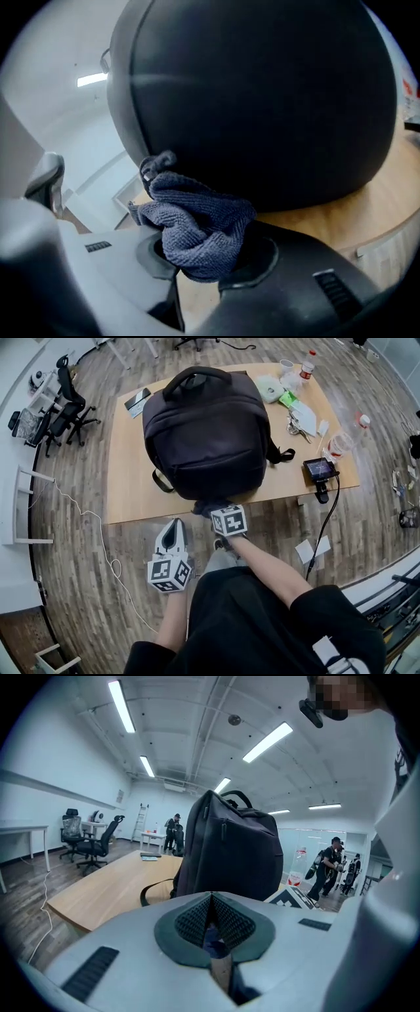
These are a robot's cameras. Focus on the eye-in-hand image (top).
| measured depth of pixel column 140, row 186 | 274.8 cm |
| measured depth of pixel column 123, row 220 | 205.4 cm |
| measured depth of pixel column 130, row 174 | 260.0 cm |
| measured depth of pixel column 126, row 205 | 224.6 cm |
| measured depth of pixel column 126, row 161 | 256.4 cm |
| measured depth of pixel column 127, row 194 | 233.6 cm |
